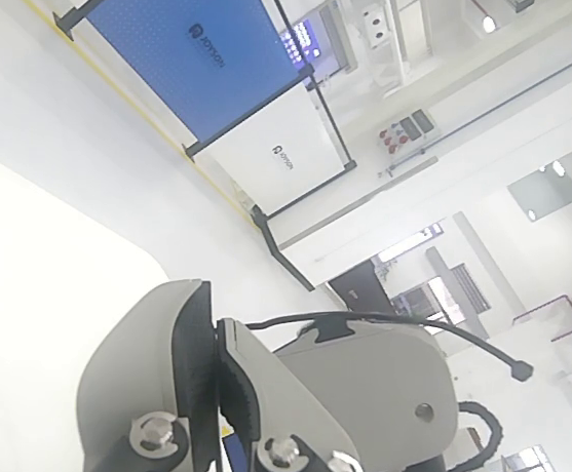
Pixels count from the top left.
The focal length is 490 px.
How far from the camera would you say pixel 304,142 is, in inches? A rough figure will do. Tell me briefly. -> The camera is separated from pixel 304,142 by 176 in.
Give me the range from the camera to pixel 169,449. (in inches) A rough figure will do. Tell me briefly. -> In this image, the depth of pixel 169,449 is roughly 3 in.
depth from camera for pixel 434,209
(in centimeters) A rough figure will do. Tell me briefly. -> The depth of pixel 434,209 is 481 cm.
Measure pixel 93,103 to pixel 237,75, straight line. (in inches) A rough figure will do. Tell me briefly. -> Taking depth into account, pixel 93,103 and pixel 237,75 are 46 in apart.
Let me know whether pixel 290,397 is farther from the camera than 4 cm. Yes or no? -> yes
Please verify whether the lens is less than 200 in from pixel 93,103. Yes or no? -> yes
